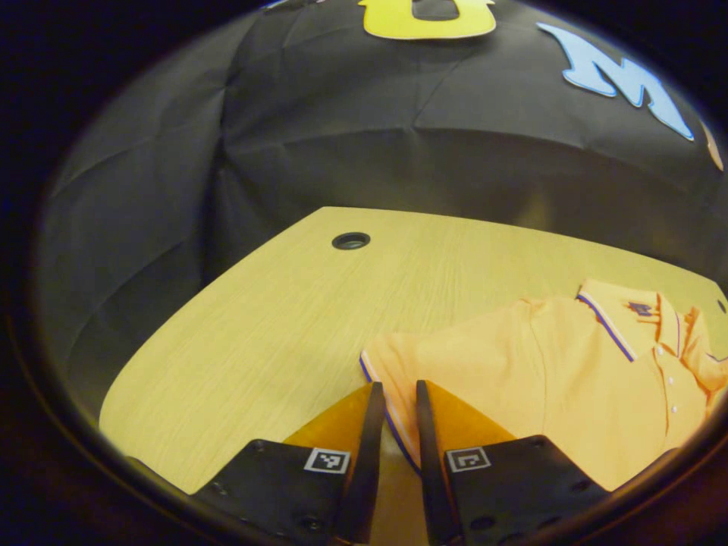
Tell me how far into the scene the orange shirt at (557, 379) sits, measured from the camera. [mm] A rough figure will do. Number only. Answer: 124
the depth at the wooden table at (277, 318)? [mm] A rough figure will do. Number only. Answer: 231
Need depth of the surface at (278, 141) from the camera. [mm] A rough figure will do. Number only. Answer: 522
